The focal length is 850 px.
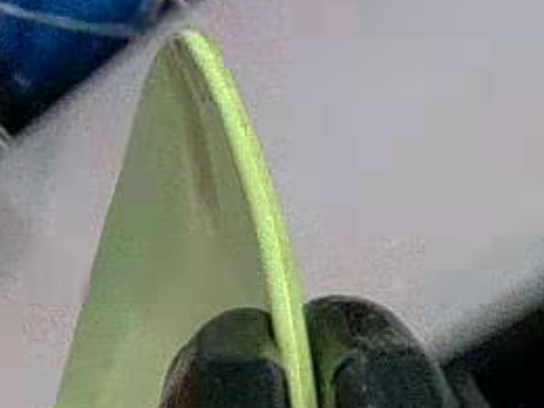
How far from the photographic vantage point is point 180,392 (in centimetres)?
7.3

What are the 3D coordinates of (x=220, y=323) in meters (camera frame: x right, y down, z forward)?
(-0.005, 0.012, 0.081)

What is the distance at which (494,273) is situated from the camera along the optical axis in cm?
24.0

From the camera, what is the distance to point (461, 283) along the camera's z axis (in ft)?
0.809

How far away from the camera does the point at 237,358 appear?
0.244ft

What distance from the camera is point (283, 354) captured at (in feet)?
0.257

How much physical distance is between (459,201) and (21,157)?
62.8cm

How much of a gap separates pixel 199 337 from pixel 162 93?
0.085 metres

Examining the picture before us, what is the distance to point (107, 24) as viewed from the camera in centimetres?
99.0

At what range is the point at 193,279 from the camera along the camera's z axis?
0.516ft

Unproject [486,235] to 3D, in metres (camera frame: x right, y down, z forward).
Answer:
(0.065, 0.010, 0.258)

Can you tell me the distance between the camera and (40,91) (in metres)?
1.014

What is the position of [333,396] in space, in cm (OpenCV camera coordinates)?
(0.5, 1.7, 7.2)

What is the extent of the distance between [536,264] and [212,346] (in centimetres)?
17.2

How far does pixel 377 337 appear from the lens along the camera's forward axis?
3.12 inches
